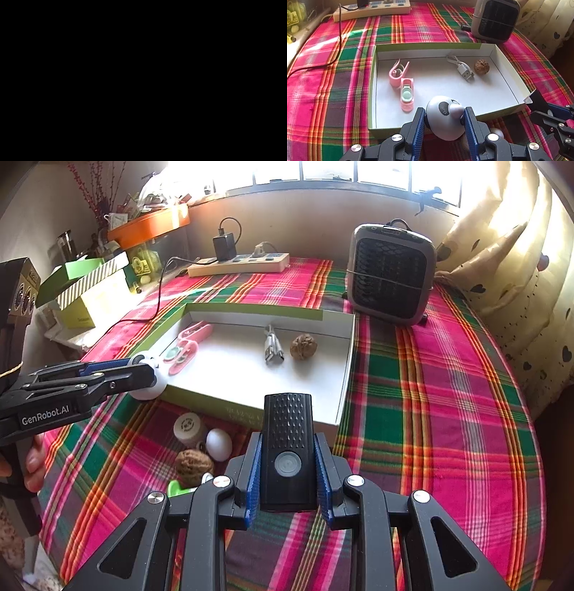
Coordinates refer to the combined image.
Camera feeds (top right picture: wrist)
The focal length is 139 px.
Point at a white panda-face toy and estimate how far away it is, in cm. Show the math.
Position in the image: (444, 116)
Endpoints: (427, 118), (461, 117)
Apparent size = √((461 − 427)² + (118 − 117)²) = 34 px
Actual size ≈ 2.8 cm
Depth = focal length × actual size / apparent size = 139 × 2.8 / 34 = 11.4 cm
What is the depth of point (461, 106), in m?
0.12
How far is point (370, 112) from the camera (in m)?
0.14
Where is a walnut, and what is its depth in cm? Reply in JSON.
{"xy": [481, 66], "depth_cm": 24.2}
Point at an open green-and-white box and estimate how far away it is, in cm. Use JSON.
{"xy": [372, 94], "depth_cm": 15.9}
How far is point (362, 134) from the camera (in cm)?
14.3
